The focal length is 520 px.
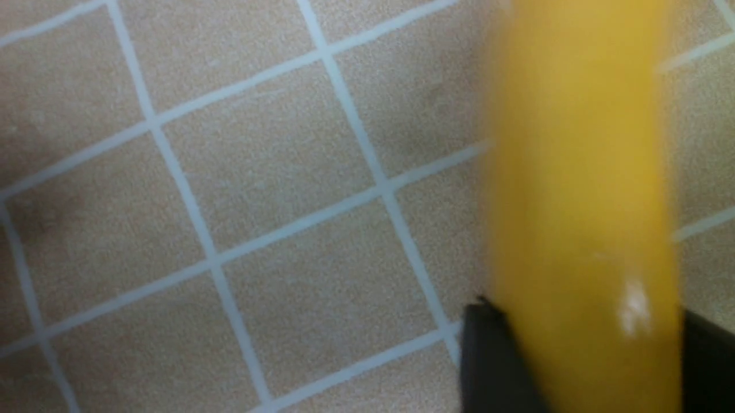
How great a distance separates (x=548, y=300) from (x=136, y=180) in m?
0.112

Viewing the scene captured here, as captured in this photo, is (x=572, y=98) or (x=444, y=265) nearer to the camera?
(x=572, y=98)

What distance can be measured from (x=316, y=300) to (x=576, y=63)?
0.084m

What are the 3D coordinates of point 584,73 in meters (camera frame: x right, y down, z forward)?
(0.037, -0.025, 0.092)

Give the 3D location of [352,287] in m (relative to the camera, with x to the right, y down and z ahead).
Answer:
(-0.005, 0.020, 0.136)

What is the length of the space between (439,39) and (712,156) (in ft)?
0.252

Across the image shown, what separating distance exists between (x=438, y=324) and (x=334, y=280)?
29mm

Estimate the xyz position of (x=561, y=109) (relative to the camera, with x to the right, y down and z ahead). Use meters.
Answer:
(0.034, -0.018, 0.093)

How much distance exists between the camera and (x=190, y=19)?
0.149 metres

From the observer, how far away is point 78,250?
14.2 centimetres

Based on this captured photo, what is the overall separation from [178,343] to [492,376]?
0.285ft

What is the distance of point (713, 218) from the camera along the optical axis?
0.131 meters

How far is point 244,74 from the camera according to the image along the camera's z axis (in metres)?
0.146

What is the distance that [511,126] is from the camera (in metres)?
0.100

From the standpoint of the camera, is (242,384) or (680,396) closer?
(680,396)

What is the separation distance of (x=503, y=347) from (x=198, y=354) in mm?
81

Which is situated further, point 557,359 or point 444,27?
point 444,27

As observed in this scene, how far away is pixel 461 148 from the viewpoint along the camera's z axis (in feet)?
0.454

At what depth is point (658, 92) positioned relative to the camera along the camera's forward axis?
0.303ft

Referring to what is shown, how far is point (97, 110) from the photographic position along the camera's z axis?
0.482 feet

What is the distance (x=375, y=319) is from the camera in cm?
13.5
